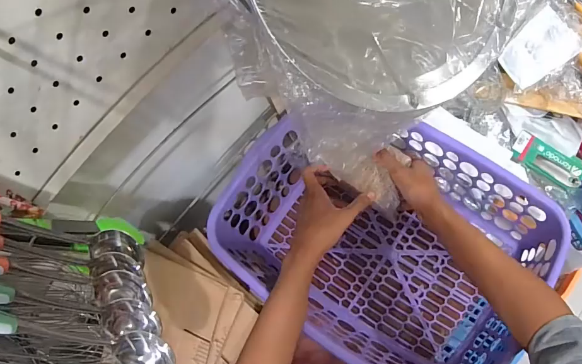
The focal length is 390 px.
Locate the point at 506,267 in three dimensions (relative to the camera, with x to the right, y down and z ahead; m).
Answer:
(0.237, 0.102, 0.381)

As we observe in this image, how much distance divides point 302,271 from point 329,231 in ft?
0.22

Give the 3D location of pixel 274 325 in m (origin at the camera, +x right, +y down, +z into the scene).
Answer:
(-0.023, 0.166, 0.427)

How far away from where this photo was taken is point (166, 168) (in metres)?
0.54

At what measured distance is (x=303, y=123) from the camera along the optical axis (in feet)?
0.97

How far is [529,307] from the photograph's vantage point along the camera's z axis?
343mm

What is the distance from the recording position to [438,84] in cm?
32.3

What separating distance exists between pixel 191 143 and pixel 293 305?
268 mm

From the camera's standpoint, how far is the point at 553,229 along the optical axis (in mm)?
436

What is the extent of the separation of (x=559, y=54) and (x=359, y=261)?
0.51 meters

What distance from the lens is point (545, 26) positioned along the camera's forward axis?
57.7cm

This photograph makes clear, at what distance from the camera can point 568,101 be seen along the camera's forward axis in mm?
539

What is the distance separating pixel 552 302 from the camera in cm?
33.6

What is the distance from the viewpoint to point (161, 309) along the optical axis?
18.88 inches

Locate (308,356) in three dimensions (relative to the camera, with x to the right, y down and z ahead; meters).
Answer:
(0.018, 0.279, 0.576)
